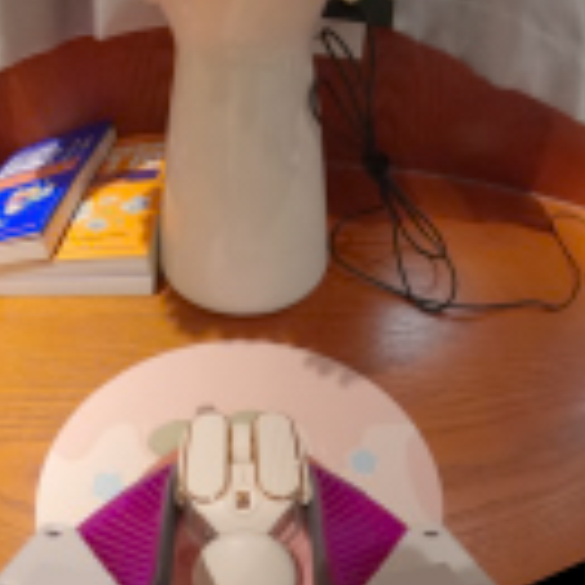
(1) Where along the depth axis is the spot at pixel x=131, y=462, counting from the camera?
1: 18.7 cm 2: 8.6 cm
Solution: 1
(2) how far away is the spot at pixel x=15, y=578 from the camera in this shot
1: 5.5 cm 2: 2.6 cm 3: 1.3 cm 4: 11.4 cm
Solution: 1
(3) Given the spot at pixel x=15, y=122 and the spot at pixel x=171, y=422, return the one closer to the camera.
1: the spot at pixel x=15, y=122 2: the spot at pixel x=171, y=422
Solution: 2
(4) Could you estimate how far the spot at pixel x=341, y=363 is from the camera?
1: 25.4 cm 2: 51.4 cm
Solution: 1
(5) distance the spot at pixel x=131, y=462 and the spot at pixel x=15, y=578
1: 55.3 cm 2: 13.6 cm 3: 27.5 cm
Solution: 2
